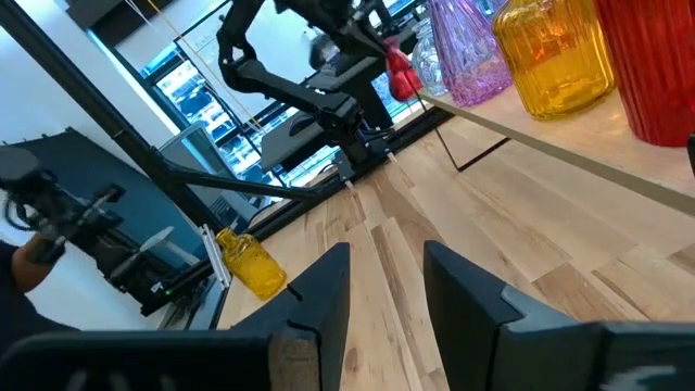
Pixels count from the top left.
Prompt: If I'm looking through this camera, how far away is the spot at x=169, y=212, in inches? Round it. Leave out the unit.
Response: 125

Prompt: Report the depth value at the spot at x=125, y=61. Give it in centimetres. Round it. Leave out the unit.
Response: 328

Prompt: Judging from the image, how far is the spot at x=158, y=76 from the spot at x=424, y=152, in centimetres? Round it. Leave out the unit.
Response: 350

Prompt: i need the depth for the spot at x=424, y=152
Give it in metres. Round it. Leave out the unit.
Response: 0.69

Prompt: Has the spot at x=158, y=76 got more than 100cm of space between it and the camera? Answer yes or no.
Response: Yes.

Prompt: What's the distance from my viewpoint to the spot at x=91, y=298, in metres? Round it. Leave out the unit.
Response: 2.62

